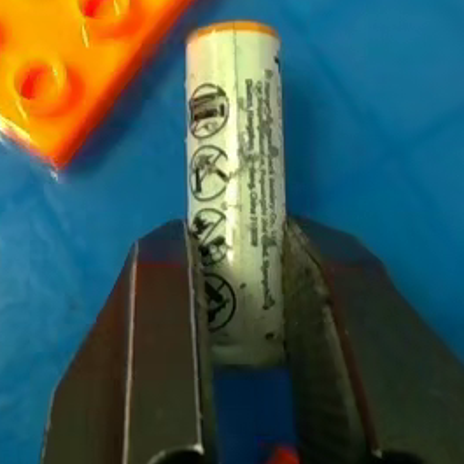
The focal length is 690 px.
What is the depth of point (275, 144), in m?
0.100
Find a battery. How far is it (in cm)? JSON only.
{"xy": [232, 186], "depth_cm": 9.5}
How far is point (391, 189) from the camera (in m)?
0.115
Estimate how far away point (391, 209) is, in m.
0.114
